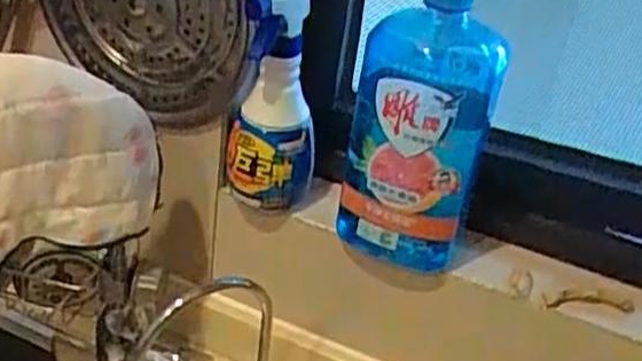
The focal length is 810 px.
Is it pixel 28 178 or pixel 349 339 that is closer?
pixel 28 178

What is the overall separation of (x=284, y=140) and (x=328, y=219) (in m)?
0.09

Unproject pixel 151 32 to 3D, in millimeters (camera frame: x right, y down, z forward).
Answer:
(-147, -129, 694)

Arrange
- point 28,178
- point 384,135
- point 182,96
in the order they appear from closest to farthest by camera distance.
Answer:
1. point 28,178
2. point 384,135
3. point 182,96

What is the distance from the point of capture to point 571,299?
0.68 metres

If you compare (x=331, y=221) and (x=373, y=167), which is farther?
(x=331, y=221)

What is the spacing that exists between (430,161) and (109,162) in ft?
0.82

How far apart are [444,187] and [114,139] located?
0.853 feet

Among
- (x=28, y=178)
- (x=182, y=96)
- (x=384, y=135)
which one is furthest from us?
(x=182, y=96)

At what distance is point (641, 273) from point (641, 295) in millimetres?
78

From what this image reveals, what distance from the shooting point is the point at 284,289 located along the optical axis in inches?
30.61

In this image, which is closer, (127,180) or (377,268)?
(127,180)

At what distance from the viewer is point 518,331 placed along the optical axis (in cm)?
70.6

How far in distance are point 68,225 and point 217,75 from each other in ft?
0.60

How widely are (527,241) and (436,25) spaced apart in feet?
0.84

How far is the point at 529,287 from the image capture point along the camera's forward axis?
694mm

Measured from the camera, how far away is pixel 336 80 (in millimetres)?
768

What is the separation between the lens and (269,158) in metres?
0.70

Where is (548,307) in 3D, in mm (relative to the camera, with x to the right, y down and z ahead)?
(190, 106, 682)

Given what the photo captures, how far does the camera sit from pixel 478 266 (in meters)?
0.70

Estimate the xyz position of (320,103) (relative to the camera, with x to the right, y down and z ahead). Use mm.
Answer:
(-1, -76, 799)

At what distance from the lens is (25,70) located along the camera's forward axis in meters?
0.56

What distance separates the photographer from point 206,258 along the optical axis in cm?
79.7
